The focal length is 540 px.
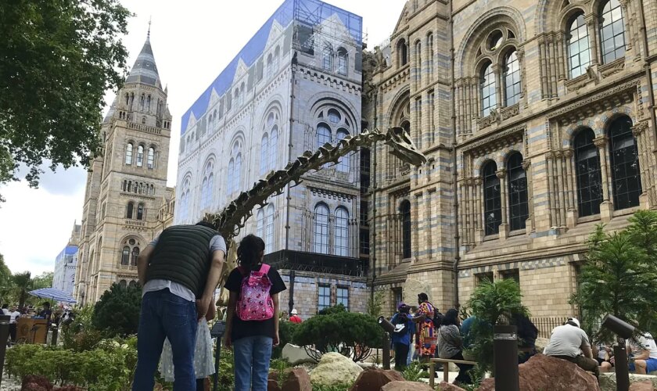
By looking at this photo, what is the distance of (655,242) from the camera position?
1081 centimetres

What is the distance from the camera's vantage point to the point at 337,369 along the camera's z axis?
8797 mm

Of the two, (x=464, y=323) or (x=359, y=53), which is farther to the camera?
(x=359, y=53)

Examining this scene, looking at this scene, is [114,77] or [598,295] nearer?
[598,295]

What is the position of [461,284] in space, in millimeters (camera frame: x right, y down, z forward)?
(5355, 3565, 21750)

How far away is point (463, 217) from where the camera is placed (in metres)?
22.4

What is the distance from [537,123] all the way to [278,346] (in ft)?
40.4

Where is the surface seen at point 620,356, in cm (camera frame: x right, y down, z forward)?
(346, 190, 642)

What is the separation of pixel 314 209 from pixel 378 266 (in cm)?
432

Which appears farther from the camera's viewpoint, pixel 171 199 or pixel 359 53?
pixel 171 199

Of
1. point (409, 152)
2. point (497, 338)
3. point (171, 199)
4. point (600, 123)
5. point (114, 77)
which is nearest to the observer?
point (497, 338)

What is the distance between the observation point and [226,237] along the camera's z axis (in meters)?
9.41

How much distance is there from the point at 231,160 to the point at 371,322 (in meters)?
22.7

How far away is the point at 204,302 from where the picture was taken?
4.55 meters

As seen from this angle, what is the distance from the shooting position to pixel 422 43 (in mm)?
25156

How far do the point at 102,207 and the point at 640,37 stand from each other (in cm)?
6064

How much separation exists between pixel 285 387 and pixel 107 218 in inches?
2295

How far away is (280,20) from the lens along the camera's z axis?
29.8 m

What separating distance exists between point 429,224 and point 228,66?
20191 millimetres

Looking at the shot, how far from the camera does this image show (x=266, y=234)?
27344 mm

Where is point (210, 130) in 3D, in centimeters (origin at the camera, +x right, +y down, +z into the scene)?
(-818, -445, 3738)

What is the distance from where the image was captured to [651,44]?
644 inches

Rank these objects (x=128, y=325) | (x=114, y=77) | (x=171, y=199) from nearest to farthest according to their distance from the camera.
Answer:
(x=128, y=325), (x=114, y=77), (x=171, y=199)
